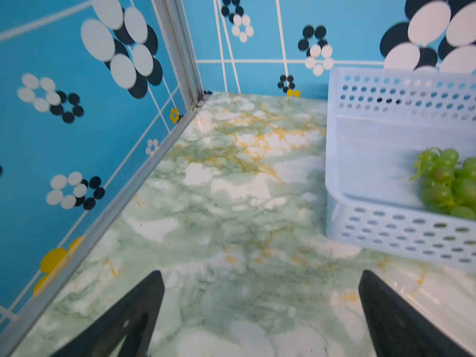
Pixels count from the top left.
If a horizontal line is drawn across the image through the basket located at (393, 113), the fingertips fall below it.
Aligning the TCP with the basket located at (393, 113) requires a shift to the right.
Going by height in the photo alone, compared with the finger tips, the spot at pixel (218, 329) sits lower.
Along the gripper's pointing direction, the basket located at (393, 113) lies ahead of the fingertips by 0.291 meters.
